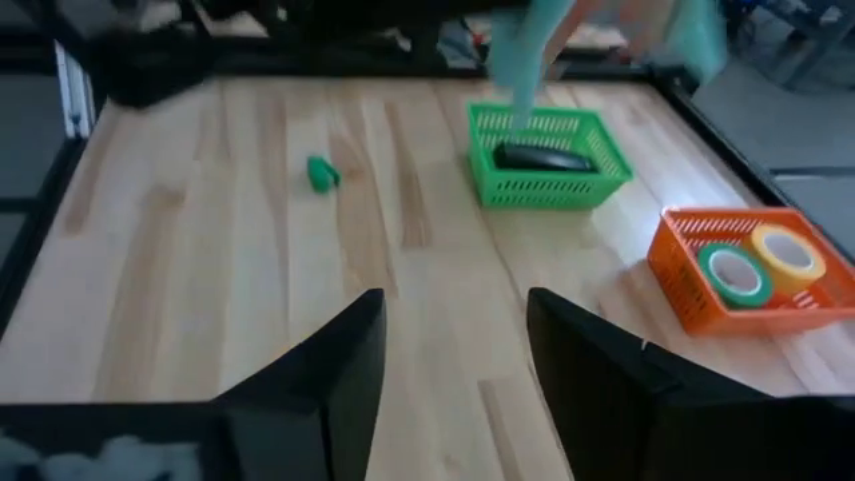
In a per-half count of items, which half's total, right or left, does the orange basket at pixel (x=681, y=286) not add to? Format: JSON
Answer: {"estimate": "left"}
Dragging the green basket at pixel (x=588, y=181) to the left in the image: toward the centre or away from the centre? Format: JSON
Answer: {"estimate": "toward the centre"}
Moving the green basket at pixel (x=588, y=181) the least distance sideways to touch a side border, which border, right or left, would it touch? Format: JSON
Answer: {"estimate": "right"}
